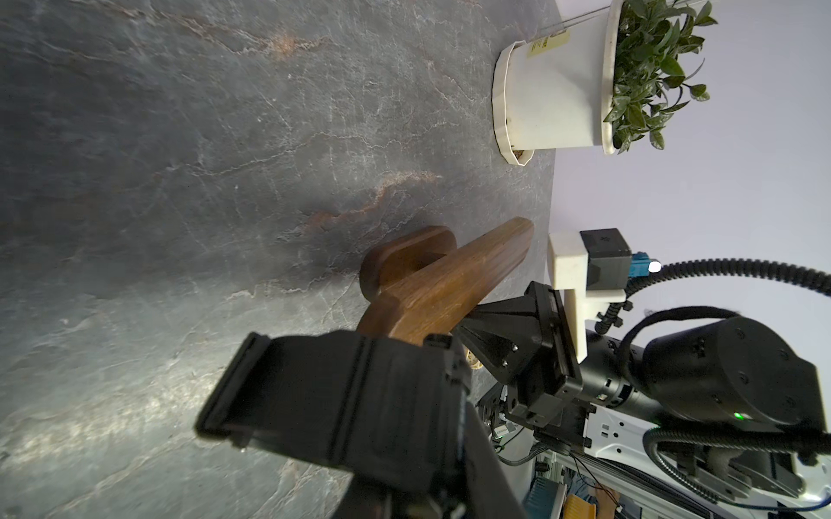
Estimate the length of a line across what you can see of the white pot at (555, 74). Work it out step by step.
Real span ~ 14.3 cm
Edge pixels: (494, 78), (613, 85)
Apparent span = sqrt((613 - 494)**2 + (85 - 78)**2) = 119 px
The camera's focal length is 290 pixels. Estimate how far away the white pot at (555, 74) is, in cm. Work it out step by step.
Depth = focal length * real span / apparent span = 290 * 14.3 / 119 = 34.8 cm
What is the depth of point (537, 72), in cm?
37.1
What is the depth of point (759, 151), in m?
0.57
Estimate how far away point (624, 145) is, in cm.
35.0
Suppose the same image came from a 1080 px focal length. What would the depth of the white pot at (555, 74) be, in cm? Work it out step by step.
Depth = focal length * real span / apparent span = 1080 * 14.3 / 119 = 129.8 cm
